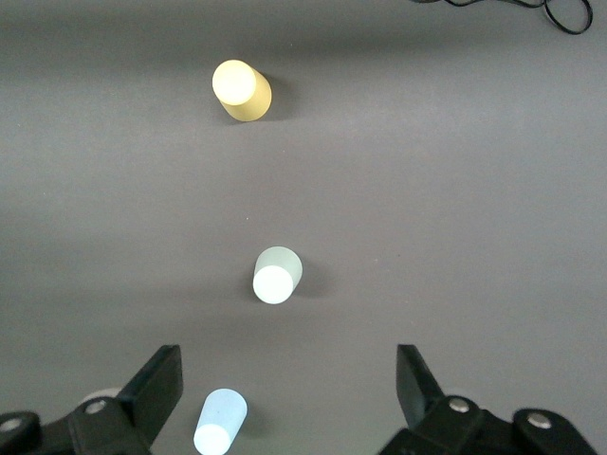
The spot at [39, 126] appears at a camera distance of 574 mm.
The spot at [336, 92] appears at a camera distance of 553 mm.
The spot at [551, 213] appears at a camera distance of 573 mm.
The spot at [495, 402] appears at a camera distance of 629 mm.
